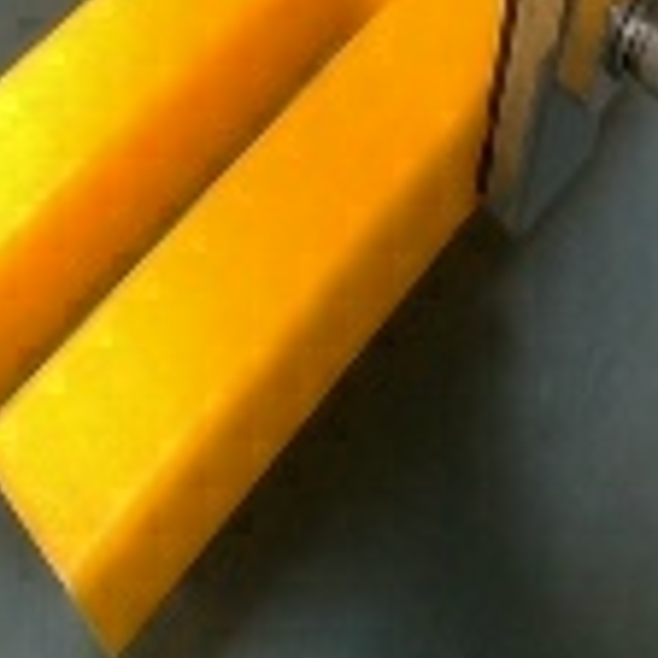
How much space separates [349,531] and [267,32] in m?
0.062

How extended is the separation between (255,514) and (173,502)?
5.4 centimetres

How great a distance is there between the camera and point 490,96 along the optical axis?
0.383 feet

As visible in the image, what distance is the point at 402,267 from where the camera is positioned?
0.402ft

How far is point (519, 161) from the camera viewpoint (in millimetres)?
116

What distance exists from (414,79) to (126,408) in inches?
1.88

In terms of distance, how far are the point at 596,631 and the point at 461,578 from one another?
21 mm

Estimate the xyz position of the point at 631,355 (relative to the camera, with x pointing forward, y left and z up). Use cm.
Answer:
(16.2, -5.3, -0.3)

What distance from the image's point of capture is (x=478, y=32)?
120mm

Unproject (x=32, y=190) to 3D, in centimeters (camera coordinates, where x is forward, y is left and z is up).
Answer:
(11.1, 3.6, 1.3)

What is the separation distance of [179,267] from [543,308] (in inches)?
3.20

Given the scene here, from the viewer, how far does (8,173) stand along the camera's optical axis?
0.112 metres

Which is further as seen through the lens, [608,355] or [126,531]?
[608,355]

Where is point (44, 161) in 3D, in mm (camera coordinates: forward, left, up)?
(112, 35, 16)

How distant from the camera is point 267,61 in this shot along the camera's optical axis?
0.129 m

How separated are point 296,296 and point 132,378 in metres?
0.019

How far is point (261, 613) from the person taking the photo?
0.484ft

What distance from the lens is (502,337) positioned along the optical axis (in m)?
0.164

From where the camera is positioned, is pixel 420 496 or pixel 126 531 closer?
pixel 126 531

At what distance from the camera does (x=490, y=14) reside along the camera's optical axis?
0.398 feet
